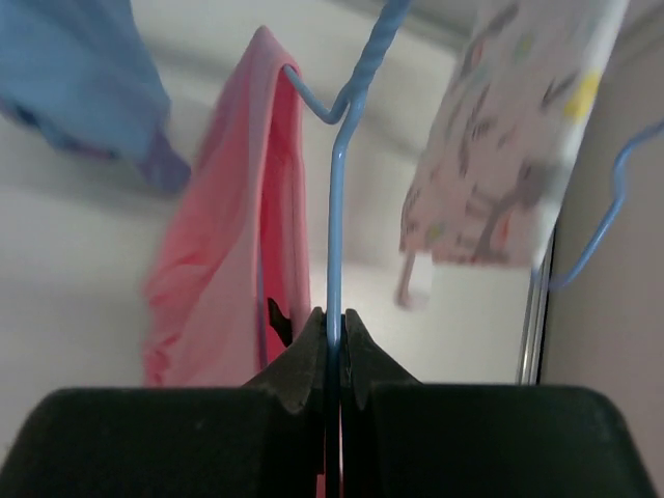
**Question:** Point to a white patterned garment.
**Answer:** (508, 125)

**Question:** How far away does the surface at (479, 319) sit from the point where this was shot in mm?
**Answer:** 534

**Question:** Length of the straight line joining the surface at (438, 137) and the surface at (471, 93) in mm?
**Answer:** 59

